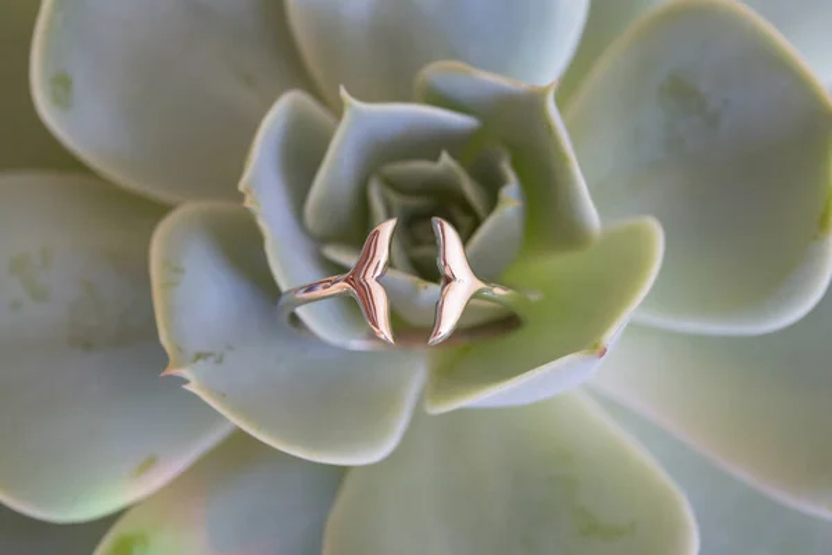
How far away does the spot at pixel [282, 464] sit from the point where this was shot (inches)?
roughly 4.5 in
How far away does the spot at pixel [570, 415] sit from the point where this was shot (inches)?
roughly 4.4 in
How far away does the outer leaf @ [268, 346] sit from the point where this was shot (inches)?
roughly 4.3 in
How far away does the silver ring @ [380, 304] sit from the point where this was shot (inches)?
roughly 3.8 in
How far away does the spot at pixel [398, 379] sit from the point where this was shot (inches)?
roughly 4.3 in
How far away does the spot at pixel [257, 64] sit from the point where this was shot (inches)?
roughly 4.6 in
